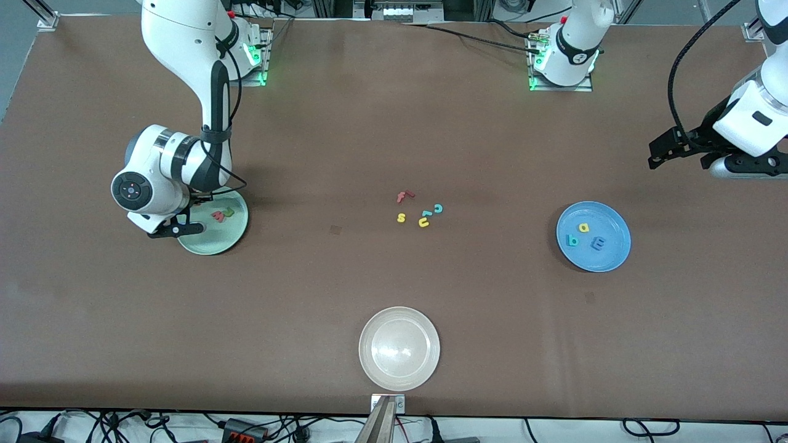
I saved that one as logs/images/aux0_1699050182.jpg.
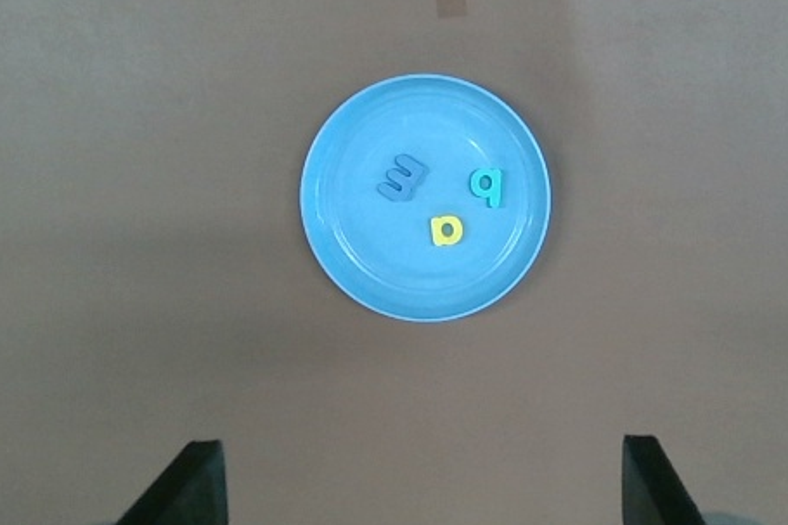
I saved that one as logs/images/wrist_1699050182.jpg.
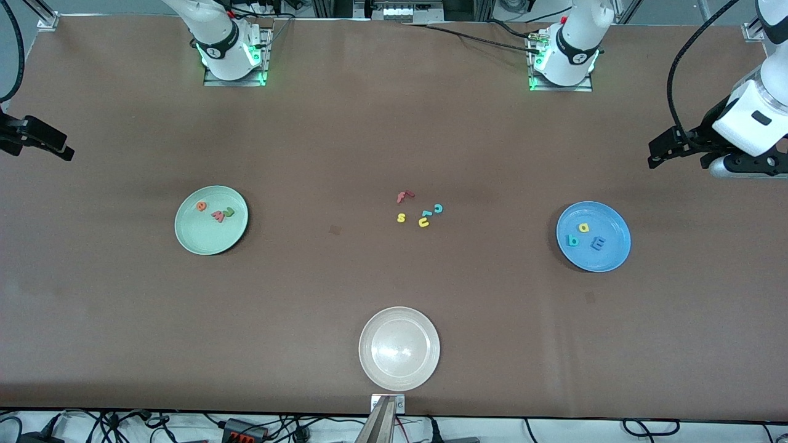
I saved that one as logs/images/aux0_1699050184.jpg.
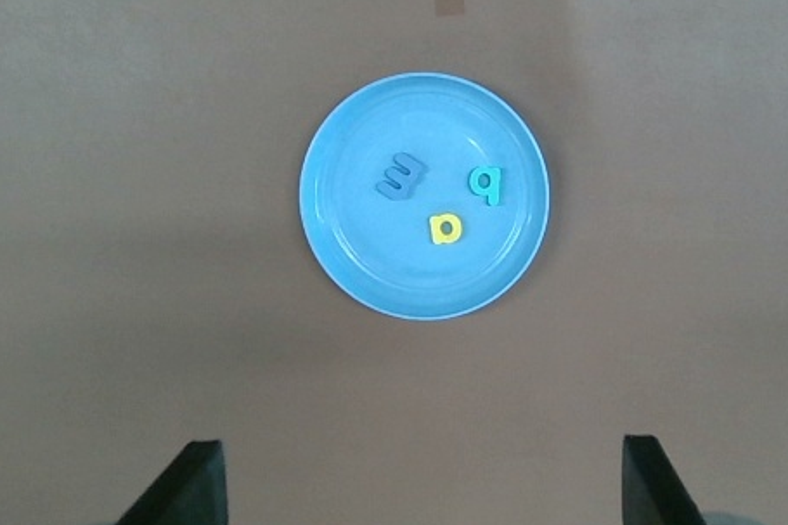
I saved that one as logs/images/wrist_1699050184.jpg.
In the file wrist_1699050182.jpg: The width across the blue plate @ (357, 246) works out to 7.9 inches.
